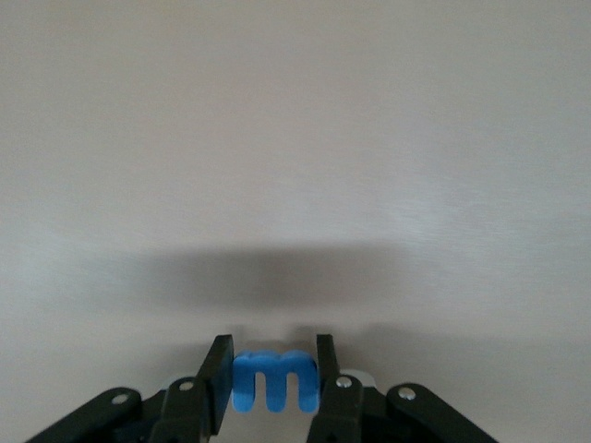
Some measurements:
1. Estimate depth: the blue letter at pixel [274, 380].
14.2 centimeters
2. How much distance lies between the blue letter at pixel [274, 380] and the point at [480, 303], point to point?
10.3 centimeters
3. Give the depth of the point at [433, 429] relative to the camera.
9.2 centimeters
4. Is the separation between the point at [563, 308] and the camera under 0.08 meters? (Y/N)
N
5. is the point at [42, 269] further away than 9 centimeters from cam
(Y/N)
Y
